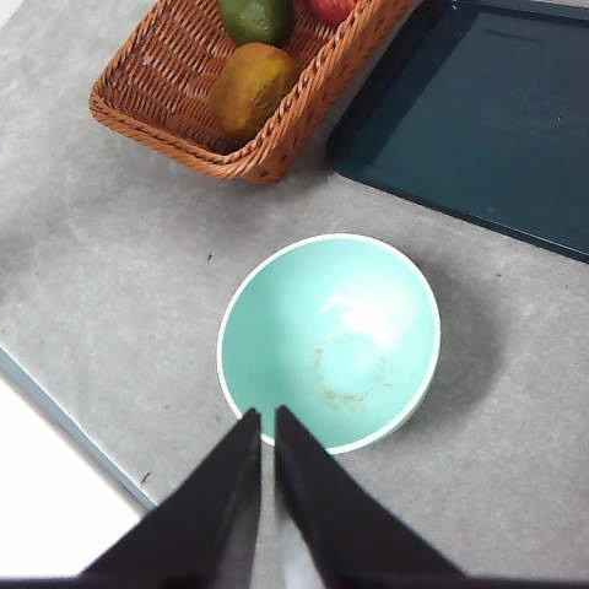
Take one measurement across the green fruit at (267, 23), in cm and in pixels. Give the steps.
Actual span ≈ 5.5 cm
Edge pixels: (223, 23), (293, 23)
Span in the image = 293 − 223 = 70 px
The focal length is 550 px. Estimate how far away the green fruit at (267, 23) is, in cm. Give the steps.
Depth = focal length × actual span / span in the image = 550 × 5.5 / 70 = 43.2 cm
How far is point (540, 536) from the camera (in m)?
0.260
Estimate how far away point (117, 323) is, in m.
0.420
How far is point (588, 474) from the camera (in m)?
0.262
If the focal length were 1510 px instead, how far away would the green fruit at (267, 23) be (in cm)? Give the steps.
Depth = focal length × actual span / span in the image = 1510 × 5.5 / 70 = 118.6 cm
